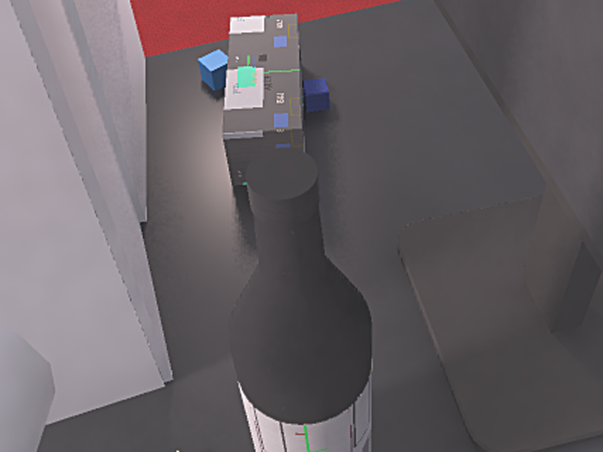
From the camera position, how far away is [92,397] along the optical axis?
55.8 cm

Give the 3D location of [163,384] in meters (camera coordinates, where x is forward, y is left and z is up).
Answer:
(0.576, 0.107, -0.122)

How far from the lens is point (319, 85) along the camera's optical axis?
2.503ft

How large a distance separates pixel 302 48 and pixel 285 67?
144mm

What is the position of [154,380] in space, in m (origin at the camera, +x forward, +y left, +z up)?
(0.568, 0.112, -0.117)

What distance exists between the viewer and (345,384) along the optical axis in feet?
1.224

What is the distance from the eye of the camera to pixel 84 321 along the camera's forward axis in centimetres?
48.9

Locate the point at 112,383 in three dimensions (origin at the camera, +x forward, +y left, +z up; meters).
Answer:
(0.553, 0.140, -0.116)

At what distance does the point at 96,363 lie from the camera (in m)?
0.528

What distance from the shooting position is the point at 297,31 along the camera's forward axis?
2.470 feet

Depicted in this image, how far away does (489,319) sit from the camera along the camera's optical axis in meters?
0.585

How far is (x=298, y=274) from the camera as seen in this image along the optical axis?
32.8 cm

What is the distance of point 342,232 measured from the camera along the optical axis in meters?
0.665
